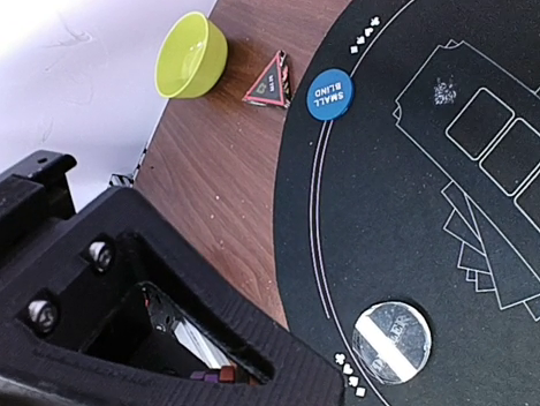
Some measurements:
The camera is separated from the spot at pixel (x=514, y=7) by 9.0 in.
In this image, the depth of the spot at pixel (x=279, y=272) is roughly 14.1 in.
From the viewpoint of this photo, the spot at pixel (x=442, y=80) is 10.6 in away.
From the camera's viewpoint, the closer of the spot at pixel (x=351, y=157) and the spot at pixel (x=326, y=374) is the spot at pixel (x=326, y=374).
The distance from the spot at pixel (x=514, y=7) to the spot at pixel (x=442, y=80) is 3.3 in.
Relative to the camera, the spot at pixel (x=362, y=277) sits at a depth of 11.7 in.
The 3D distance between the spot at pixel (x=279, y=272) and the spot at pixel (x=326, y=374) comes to 11.4 in.
